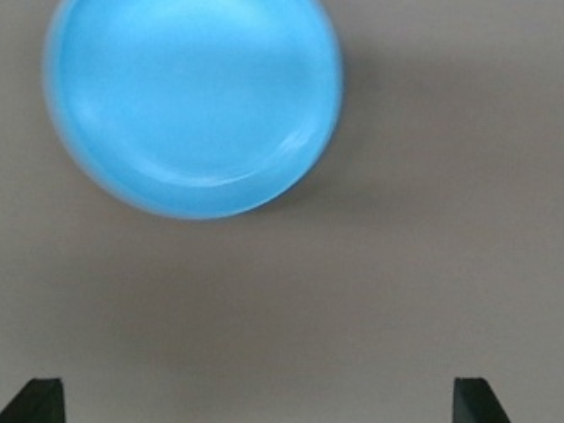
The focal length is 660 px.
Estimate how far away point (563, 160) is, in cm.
48.7
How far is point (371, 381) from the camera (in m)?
0.548
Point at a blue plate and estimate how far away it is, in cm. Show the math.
Pixel: (192, 67)
Opposite edges: (45, 76), (340, 76)
Apparent size = 340 − 45 = 295 px
Actual size ≈ 19.9 cm
Distance from the camera = focal length × actual size ÷ apparent size = 660 × 19.9 ÷ 295 = 44.5 cm
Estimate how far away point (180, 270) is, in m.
0.516
